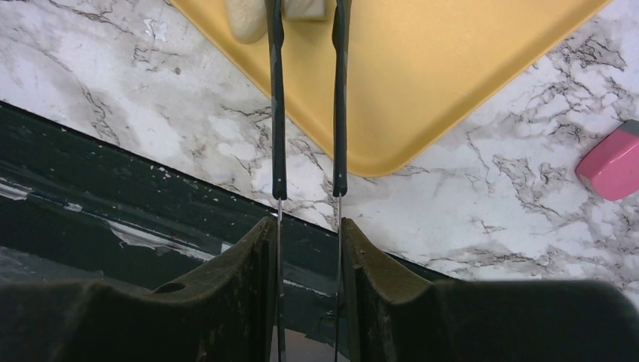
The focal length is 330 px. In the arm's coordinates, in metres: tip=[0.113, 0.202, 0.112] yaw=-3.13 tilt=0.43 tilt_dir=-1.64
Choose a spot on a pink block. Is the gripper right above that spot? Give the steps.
Pink block: at (611, 162)
Going straight down, the gripper lands at: (309, 148)
Gap right in the picture ≈ 0.219 m
Gap up in the picture ≈ -0.009 m
Picture right, in the arm's axes = (cos(yaw), sin(yaw)) = (cos(-3.13), sin(-3.13)) = (-1.000, -0.012)
Picture up, in the arm's axes = (-sin(yaw), cos(yaw)) = (0.012, -1.000)
Move = gap right × picture right + gap up × picture up = 0.219 × (-1.000, -0.012) + (-0.009) × (0.012, -1.000) = (-0.219, 0.006) m
Goal = tip + move = (0.113, 0.202) + (-0.219, 0.006) = (-0.106, 0.208) m
Distance to move = √((-0.219)² + 0.006²) = 0.219 m
Lined up (within 0.02 m)? 0.219 ≥ 0.02, so no
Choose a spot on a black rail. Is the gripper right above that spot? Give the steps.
Black rail: at (90, 196)
Going straight down, the gripper lands at: (309, 148)
Gap right in the picture ≈ -0.169 m
Gap up in the picture ≈ -0.034 m
Picture right, in the arm's axes = (cos(yaw), sin(yaw)) = (cos(-3.13), sin(-3.13)) = (-1.000, -0.012)
Picture up, in the arm's axes = (-sin(yaw), cos(yaw)) = (0.012, -1.000)
Move = gap right × picture right + gap up × picture up = -0.169 × (-1.000, -0.012) + (-0.034) × (0.012, -1.000) = (0.169, 0.036) m
Goal = tip + move = (0.113, 0.202) + (0.169, 0.036) = (0.282, 0.238) m
Distance to move = √(0.169² + 0.036²) = 0.173 m
Lined up (within 0.02 m)? 0.173 ≥ 0.02, so no
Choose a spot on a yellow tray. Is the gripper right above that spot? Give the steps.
Yellow tray: at (452, 68)
Going straight down, the gripper lands at: (309, 148)
Gap right in the picture ≈ 0.096 m
Gap up in the picture ≈ 0.056 m
Picture right, in the arm's axes = (cos(yaw), sin(yaw)) = (cos(-3.13), sin(-3.13)) = (-1.000, -0.012)
Picture up, in the arm's axes = (-sin(yaw), cos(yaw)) = (0.012, -1.000)
Move = gap right × picture right + gap up × picture up = 0.096 × (-1.000, -0.012) + 0.056 × (0.012, -1.000) = (-0.095, -0.057) m
Goal = tip + move = (0.113, 0.202) + (-0.095, -0.057) = (0.018, 0.145) m
Distance to move = √((-0.095)² + (-0.057)²) = 0.111 m
Lined up (within 0.02 m)? 0.111 ≥ 0.02, so no
